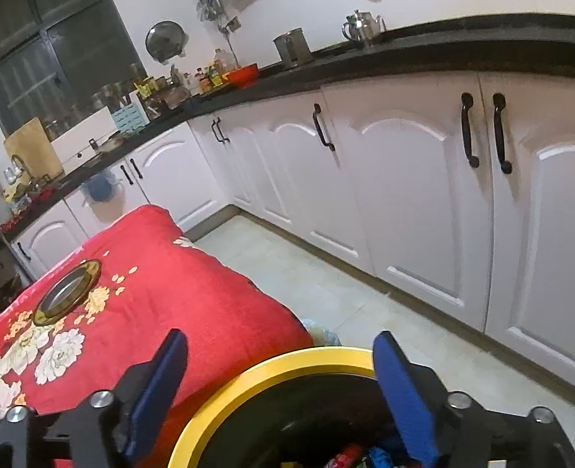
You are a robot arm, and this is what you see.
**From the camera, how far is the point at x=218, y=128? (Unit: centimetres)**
134.0 cm

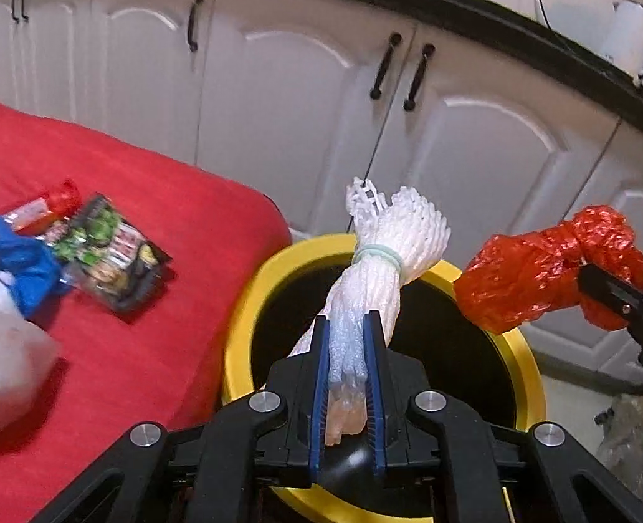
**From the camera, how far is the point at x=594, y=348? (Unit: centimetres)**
80.4 cm

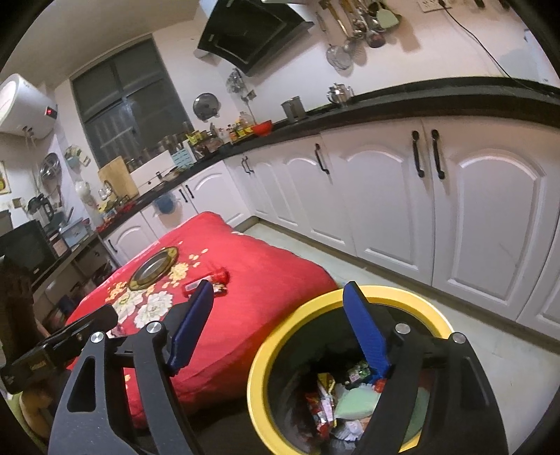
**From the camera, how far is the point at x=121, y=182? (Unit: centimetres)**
172.6 cm

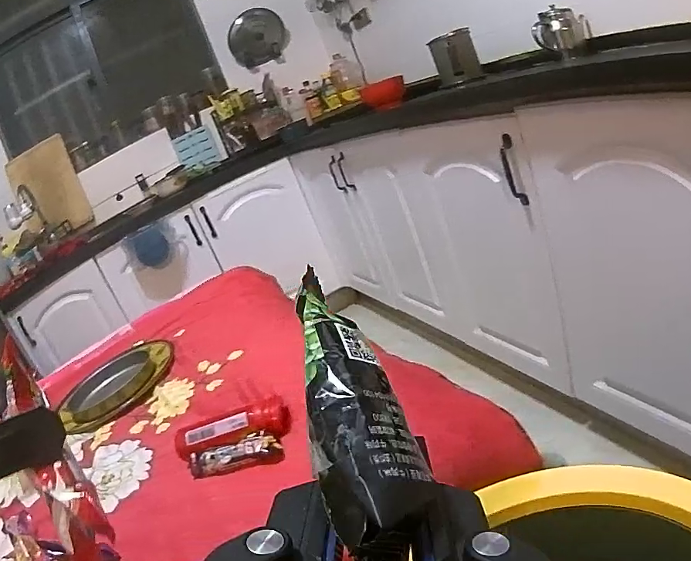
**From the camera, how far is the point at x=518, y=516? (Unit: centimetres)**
26.0 cm

